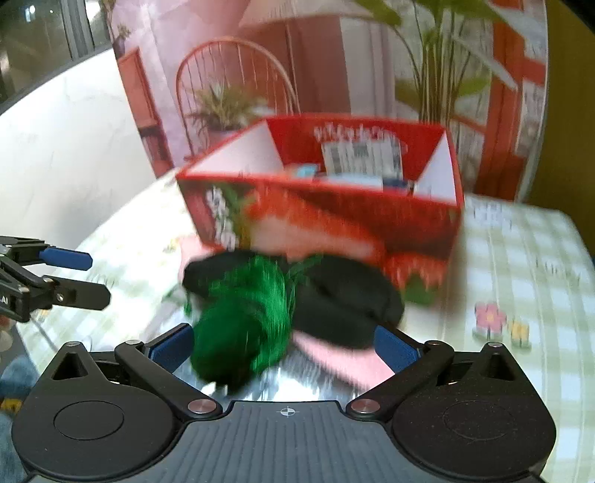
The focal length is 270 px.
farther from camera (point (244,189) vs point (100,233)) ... Point (100,233).
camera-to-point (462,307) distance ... 0.253 m.
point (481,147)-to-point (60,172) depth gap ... 0.455 m.
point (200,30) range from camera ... 0.479 m.
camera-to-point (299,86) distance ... 0.493 m.
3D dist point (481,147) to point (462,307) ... 0.352 m.
